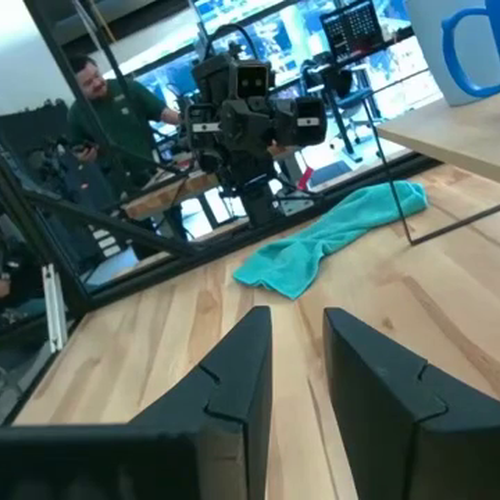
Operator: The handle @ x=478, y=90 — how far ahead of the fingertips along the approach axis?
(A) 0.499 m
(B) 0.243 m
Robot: (B)
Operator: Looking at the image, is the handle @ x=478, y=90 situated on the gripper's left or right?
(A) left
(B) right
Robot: (B)
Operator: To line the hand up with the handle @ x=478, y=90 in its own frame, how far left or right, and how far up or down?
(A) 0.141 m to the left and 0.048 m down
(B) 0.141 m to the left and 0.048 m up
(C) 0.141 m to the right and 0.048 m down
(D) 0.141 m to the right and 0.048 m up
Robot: (D)
